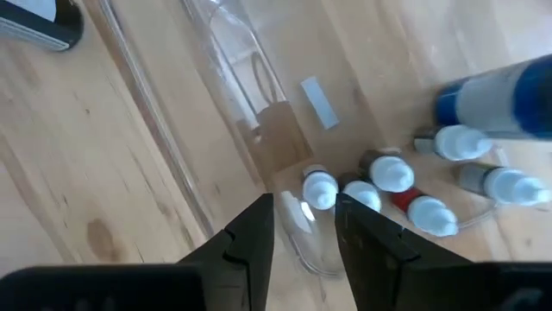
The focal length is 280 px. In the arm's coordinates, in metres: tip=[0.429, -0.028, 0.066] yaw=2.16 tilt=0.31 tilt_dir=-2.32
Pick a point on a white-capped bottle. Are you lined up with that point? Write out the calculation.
White-capped bottle: pixel (501, 182)
Spot straight below the gripper: (305, 178)
Offset right in the image: about 0.104 m
Offset up in the image: about 0.001 m
Image right, in the arm's axes = (cos(yaw), sin(yaw)) = (cos(2.16), sin(2.16)) = (-0.556, 0.831)
Image up, in the arm's axes = (-sin(yaw), cos(yaw)) = (-0.831, -0.556)
Move = offset right * image right + offset up * image up = 0.104 * (-0.556, 0.831) + 0.001 * (-0.831, -0.556) = (-0.059, 0.086) m
Goal = tip + move = (0.429, -0.028) + (-0.059, 0.086) = (0.370, 0.058) m
Distance to move = sqrt((-0.059)^2 + 0.086^2) = 0.104 m
Lined up (within 0.02 m)? 0.104 >= 0.02, so no
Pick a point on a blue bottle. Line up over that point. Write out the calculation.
Blue bottle: pixel (497, 102)
Spot straight below the gripper: (305, 178)
Offset right in the image: about 0.084 m
Offset up in the image: about 0.041 m
Image right, in the arm's axes = (cos(yaw), sin(yaw)) = (cos(2.16), sin(2.16)) = (-0.556, 0.831)
Image up, in the arm's axes = (-sin(yaw), cos(yaw)) = (-0.831, -0.556)
Move = offset right * image right + offset up * image up = 0.084 * (-0.556, 0.831) + 0.041 * (-0.831, -0.556) = (-0.081, 0.047) m
Goal = tip + move = (0.429, -0.028) + (-0.081, 0.047) = (0.348, 0.019) m
Distance to move = sqrt((-0.081)^2 + 0.047^2) = 0.094 m
Lined up before the move (within 0.02 m)? 0.094 >= 0.02, so no
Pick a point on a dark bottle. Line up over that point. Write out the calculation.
Dark bottle: pixel (43, 22)
Spot straight below the gripper: (305, 178)
Offset right in the image: about -0.138 m
Offset up in the image: about 0.086 m
Image right, in the arm's axes = (cos(yaw), sin(yaw)) = (cos(2.16), sin(2.16)) = (-0.556, 0.831)
Image up, in the arm's axes = (-sin(yaw), cos(yaw)) = (-0.831, -0.556)
Move = offset right * image right + offset up * image up = -0.138 * (-0.556, 0.831) + 0.086 * (-0.831, -0.556) = (0.005, -0.162) m
Goal = tip + move = (0.429, -0.028) + (0.005, -0.162) = (0.434, -0.190) m
Distance to move = sqrt(0.005^2 + (-0.162)^2) = 0.162 m
Lined up before the move (within 0.02 m)? 0.162 >= 0.02, so no
